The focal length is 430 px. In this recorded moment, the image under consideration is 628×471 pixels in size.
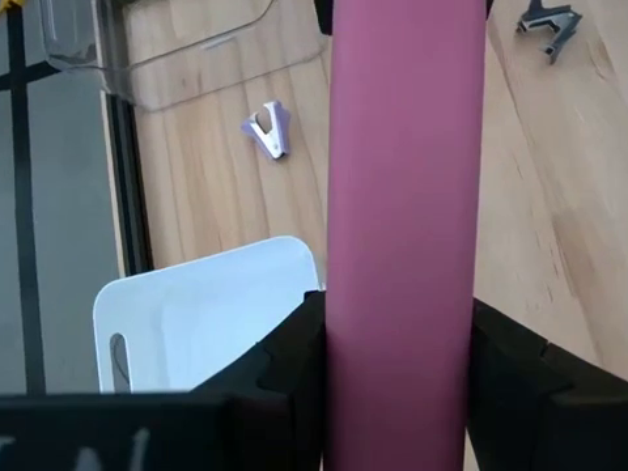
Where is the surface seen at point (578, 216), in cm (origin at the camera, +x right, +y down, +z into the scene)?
(23.1, -1.7, 34.8)

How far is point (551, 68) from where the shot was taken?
37.6 centimetres

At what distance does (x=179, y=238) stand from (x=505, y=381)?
418 millimetres

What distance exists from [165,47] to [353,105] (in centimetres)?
48.7

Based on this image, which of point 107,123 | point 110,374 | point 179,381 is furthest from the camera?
point 107,123

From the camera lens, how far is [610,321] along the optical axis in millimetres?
328

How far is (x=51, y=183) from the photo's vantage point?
1.619 meters

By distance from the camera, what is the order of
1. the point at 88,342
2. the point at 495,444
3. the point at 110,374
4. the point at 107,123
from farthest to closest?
the point at 88,342, the point at 107,123, the point at 110,374, the point at 495,444

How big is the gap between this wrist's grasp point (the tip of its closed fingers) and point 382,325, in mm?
28

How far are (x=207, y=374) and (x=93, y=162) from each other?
1.404 meters

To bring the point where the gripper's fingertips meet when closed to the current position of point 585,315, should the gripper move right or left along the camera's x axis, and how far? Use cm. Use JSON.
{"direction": "right", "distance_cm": 20.8}

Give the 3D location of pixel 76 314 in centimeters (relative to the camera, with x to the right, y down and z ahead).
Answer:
(-79.2, 26.7, 149.0)

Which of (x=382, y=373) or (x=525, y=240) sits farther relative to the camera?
(x=525, y=240)

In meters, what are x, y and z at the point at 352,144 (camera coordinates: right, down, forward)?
(0.008, -0.018, 0.084)

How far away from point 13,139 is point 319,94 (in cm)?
172.6

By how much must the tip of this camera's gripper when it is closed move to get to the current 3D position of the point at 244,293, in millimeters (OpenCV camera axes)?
(-87, 36, 309)

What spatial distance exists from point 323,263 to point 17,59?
1.952 metres

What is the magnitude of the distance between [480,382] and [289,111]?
0.399 metres

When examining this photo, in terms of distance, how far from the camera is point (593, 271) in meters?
0.337

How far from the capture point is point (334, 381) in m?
0.083

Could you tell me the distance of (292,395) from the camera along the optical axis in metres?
0.062

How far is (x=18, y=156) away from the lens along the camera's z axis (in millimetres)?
1689

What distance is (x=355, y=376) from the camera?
0.267ft

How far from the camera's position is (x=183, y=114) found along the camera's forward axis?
47.7 cm

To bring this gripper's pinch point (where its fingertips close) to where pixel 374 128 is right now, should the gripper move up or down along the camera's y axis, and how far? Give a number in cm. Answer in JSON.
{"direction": "up", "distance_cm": 4.1}

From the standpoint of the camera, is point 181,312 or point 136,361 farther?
point 181,312
